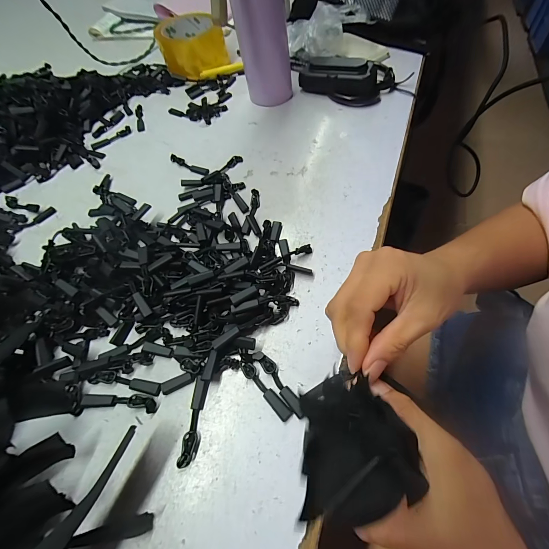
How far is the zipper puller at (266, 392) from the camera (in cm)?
21.6
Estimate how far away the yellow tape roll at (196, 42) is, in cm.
45.7
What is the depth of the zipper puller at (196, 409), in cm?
20.7
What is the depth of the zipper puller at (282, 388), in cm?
21.7
